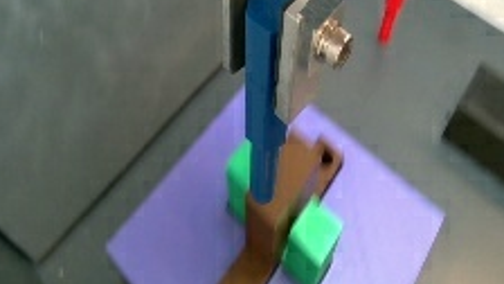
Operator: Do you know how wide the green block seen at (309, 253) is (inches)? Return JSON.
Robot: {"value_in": 1.3}
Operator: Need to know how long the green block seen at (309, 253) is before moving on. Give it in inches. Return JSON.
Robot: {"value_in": 2.4}
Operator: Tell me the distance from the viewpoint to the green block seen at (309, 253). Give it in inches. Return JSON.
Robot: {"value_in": 10.5}
